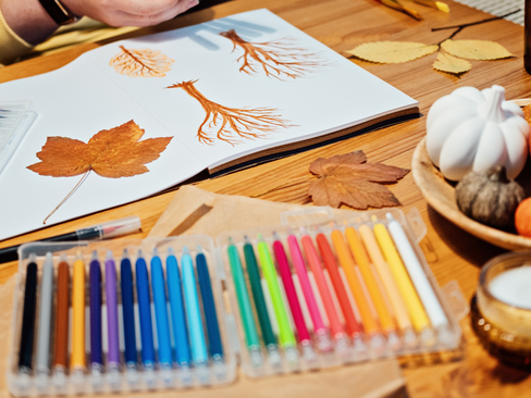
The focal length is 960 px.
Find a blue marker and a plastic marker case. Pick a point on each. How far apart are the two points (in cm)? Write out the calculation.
Blue marker: at (194, 316), depth ≈ 64.9 cm
Plastic marker case: at (225, 306), depth ≈ 66.5 cm
Offset across the image ≈ 2.1 cm
Depth offset = 66.5 - 64.9 = 1.6 cm
Total distance = √(offset across the image² + depth offset²) = √(2.1² + 1.6²) = 2.6 cm
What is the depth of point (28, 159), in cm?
88.4
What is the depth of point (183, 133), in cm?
90.7
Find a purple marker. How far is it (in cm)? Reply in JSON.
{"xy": [112, 321], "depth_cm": 64.7}
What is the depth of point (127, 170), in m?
0.858
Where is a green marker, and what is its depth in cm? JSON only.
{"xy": [278, 302], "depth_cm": 65.5}
